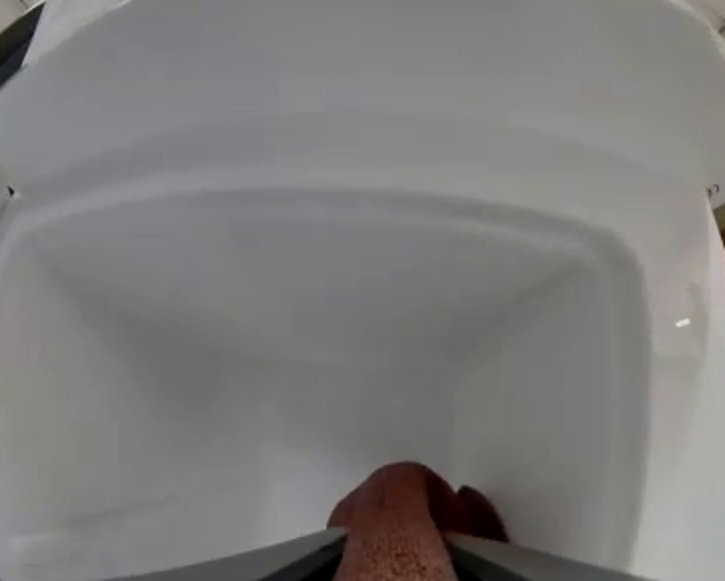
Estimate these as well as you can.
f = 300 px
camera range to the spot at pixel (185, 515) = 17 cm
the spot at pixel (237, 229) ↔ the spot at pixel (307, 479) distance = 18 cm
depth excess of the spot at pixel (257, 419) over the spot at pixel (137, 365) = 4 cm
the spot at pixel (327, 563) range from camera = 6 cm
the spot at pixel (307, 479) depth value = 19 cm
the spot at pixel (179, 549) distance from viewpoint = 16 cm
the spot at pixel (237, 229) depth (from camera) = 10 cm
